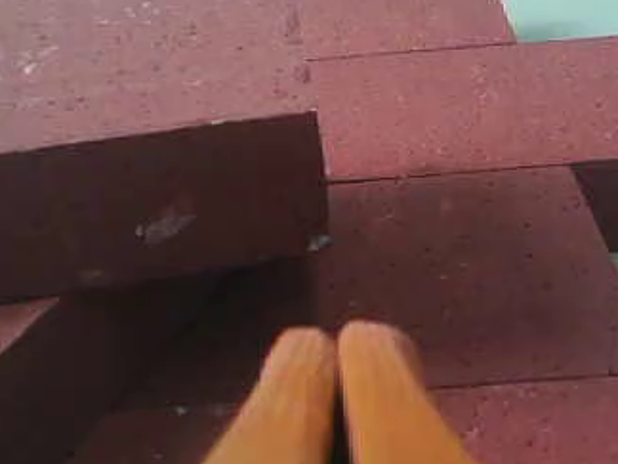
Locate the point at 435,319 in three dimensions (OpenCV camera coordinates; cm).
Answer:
(4.4, 3.0, 32.7)

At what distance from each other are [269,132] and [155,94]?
37 millimetres

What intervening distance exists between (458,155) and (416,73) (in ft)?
0.268

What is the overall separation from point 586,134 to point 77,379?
0.797ft

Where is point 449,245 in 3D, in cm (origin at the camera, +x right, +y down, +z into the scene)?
(5.4, 0.5, 35.9)

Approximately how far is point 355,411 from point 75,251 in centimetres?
18.6

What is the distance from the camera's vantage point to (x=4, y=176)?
251mm

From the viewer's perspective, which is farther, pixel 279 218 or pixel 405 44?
pixel 405 44

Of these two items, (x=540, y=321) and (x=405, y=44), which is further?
(x=405, y=44)

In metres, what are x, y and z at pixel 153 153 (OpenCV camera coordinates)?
(-0.042, -0.021, 0.253)

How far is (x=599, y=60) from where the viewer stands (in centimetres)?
46.5

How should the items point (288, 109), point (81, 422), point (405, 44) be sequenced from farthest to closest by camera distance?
point (405, 44) → point (81, 422) → point (288, 109)

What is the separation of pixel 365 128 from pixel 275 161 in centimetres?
18.2

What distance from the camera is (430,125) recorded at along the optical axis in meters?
0.431

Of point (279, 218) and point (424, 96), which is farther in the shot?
point (424, 96)

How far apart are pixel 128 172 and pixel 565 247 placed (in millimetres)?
175

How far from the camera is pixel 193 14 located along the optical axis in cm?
31.0

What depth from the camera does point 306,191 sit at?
0.267m

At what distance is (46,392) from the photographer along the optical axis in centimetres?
28.0

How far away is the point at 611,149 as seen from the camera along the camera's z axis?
40.0 cm

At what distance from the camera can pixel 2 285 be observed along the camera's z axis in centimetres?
27.2

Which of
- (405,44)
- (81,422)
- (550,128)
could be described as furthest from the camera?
(405,44)

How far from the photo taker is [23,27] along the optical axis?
0.315 metres
